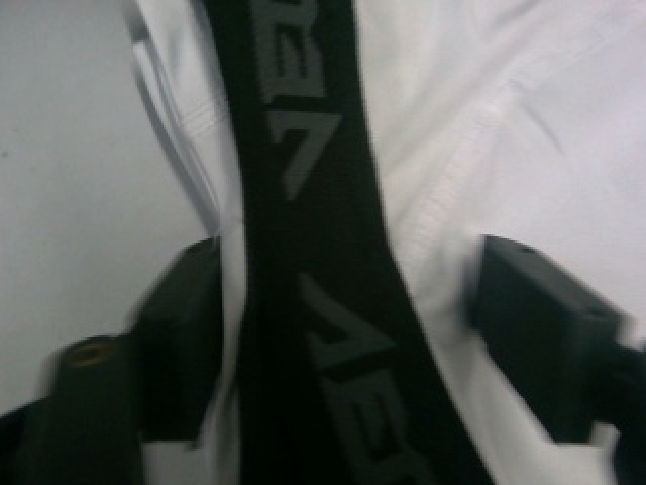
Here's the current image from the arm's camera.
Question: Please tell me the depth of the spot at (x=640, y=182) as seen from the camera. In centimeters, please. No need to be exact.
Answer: About 12 cm from the camera.

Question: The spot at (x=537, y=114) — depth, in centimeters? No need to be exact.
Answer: Roughly 12 cm.

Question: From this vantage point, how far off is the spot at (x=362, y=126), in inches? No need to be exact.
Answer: Estimated at 4 in.

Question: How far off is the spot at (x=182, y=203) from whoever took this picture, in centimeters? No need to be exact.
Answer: 11 cm or so.

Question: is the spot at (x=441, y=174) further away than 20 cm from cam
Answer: no

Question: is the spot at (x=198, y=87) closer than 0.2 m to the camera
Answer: yes

